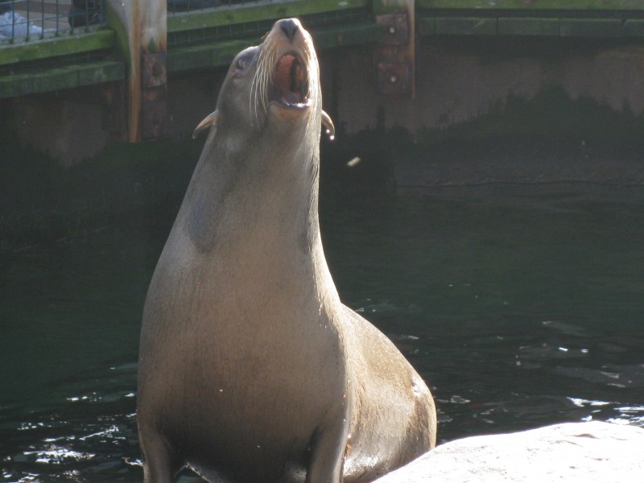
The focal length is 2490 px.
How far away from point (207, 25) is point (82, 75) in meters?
2.17

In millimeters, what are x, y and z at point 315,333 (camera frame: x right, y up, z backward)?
(-23, -304, -8203)

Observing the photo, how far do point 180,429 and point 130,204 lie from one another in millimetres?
11085

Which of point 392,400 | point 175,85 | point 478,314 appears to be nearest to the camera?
point 392,400

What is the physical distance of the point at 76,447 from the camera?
11289mm

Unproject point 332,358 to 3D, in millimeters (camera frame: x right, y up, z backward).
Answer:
(36, -389, -8266)

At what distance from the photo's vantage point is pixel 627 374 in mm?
13367

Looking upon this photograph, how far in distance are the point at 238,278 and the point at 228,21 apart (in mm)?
10961

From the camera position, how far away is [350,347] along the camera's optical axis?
9031mm

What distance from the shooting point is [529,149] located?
72.7ft

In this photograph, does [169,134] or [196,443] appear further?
[169,134]

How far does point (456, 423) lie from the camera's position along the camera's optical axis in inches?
472

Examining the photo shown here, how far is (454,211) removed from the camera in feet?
66.7

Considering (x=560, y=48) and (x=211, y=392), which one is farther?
(x=560, y=48)

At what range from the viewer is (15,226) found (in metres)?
17.6

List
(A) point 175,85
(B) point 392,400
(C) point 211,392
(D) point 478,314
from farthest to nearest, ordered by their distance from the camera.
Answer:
(A) point 175,85
(D) point 478,314
(B) point 392,400
(C) point 211,392

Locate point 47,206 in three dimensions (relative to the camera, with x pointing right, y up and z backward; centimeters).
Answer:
(-198, 25, -1803)

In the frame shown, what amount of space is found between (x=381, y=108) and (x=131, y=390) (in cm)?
956

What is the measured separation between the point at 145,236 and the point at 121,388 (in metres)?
5.67

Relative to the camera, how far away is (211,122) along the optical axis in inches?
334

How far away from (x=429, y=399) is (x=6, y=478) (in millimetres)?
1812

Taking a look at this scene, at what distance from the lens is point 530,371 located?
13.5m

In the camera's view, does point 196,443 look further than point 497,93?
No
